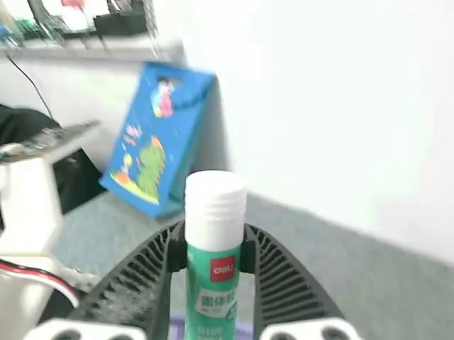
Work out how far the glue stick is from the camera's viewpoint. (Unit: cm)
Roughly 10.8 cm from the viewpoint.

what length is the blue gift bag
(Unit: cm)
That's around 26.5 cm.

